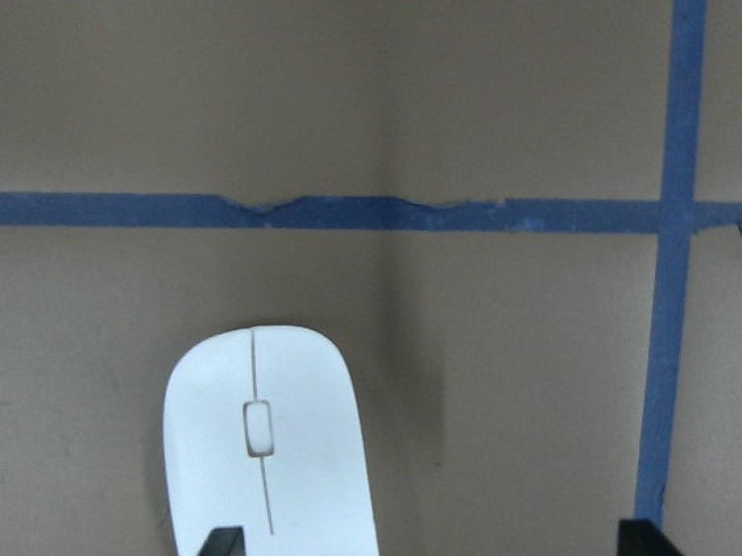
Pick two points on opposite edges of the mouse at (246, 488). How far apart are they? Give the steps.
Physical size ~ 5.6 cm
Edge pixels: (169, 500), (366, 472)
Size in the image = sqrt((366 - 169)**2 + (500 - 472)**2) = 199 px
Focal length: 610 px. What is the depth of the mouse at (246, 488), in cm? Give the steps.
Depth = focal length * physical size / size in the image = 610 * 5.6 / 199 = 17.2 cm
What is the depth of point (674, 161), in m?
0.181
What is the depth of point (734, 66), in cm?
17.7
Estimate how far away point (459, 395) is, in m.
0.193
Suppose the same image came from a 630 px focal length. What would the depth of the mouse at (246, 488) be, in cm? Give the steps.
Depth = focal length * physical size / size in the image = 630 * 5.6 / 199 = 17.7 cm
